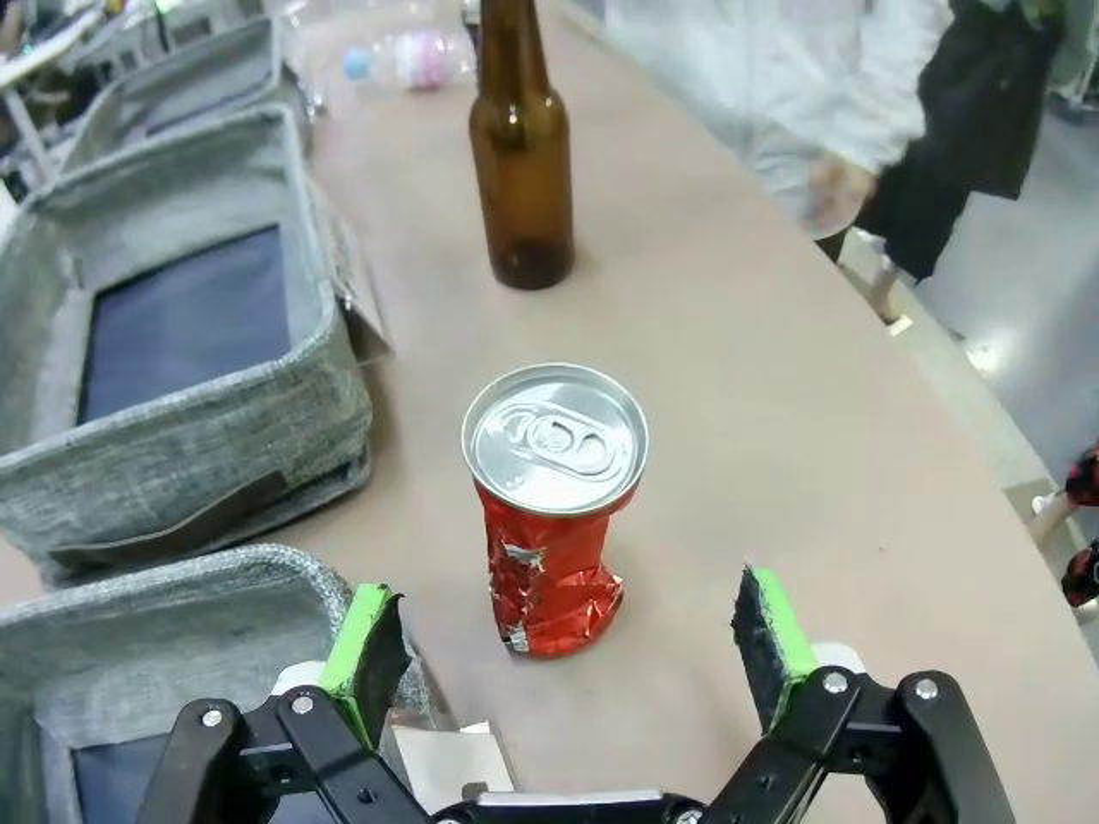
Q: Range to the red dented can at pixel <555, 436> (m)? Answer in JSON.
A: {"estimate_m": 0.172}
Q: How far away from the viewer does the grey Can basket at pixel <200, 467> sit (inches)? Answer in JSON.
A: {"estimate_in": 9.1}
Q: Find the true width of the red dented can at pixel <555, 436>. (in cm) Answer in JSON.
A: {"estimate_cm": 4.2}
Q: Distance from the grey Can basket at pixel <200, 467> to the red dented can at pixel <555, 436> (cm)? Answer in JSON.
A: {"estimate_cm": 16.0}
